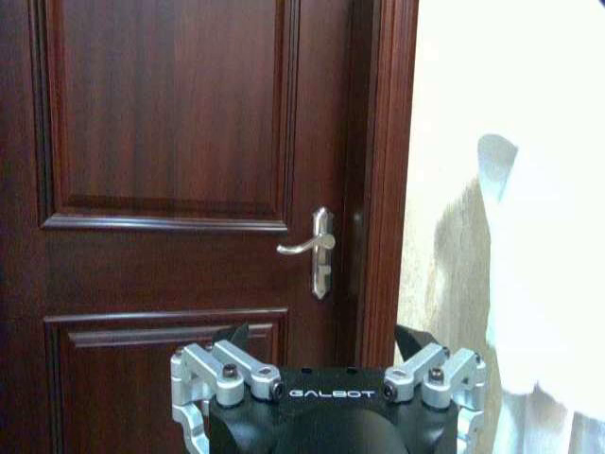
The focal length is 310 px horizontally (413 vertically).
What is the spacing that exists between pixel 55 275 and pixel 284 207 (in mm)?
417

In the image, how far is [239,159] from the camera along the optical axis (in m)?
0.602

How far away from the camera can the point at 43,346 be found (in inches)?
21.63

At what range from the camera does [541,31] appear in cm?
62.6

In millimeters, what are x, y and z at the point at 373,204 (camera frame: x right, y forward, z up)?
(120, 567, 34)

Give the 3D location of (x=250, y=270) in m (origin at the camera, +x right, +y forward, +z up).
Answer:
(-0.117, 0.629, -0.062)

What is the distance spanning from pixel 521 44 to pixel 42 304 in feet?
3.188

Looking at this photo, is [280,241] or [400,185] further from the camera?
[280,241]

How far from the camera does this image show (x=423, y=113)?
0.587m

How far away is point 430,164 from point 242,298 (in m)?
0.423

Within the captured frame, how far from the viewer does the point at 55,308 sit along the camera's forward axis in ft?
1.796

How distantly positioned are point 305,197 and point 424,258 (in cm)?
25.6

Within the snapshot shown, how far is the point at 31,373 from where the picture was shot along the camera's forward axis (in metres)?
0.550

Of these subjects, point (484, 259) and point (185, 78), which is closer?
point (185, 78)

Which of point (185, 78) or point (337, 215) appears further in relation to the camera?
point (337, 215)

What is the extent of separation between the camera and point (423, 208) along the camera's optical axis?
0.606 meters

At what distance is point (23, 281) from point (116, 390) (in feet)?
0.701

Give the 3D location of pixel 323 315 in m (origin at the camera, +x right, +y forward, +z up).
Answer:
(0.035, 0.676, -0.140)

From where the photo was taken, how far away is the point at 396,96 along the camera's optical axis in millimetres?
550

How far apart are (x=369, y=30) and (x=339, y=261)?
339mm

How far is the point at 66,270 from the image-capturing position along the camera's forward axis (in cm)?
54.5
